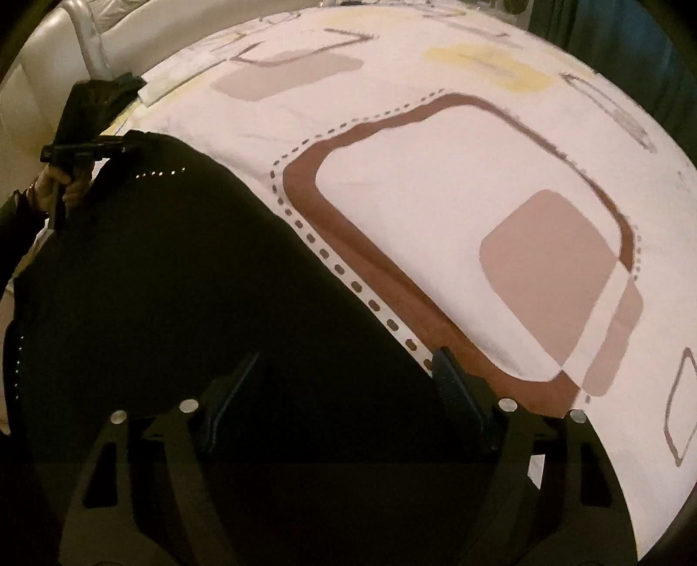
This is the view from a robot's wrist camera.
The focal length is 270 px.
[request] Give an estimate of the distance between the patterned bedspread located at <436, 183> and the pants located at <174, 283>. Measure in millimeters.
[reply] 176 millimeters.
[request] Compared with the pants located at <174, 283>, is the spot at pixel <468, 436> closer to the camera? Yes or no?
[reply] Yes.
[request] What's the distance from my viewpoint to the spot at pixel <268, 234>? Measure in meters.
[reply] 0.148 meters.
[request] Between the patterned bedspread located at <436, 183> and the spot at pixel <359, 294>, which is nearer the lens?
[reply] The spot at pixel <359, 294>.
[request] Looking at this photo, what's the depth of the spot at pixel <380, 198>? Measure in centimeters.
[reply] 15.6 centimeters.
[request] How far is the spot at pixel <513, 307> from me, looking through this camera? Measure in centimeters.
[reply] 12.1 centimeters.
